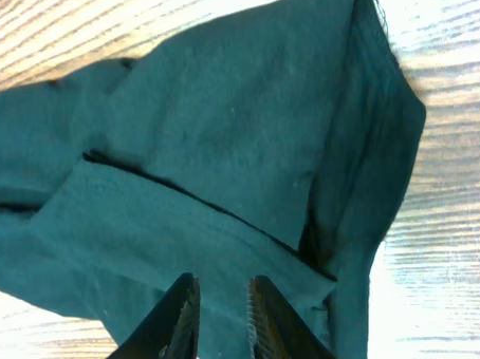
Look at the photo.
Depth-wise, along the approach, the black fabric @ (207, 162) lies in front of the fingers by 96 millimeters.
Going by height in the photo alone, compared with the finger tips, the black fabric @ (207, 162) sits higher.
